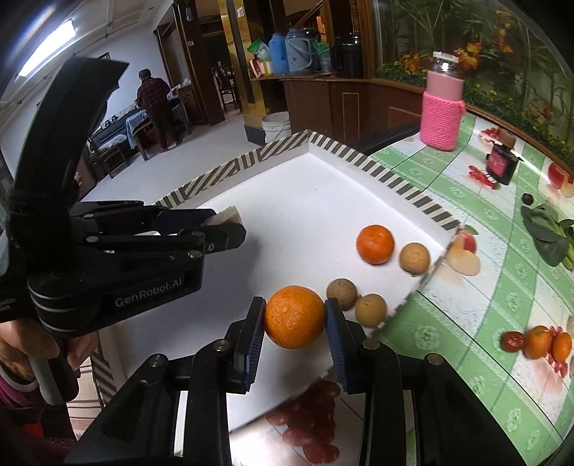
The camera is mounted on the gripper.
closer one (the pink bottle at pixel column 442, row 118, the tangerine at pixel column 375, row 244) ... tangerine
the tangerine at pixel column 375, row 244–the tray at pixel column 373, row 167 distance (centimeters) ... 10.2
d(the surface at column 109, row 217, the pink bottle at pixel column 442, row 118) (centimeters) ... 45.6
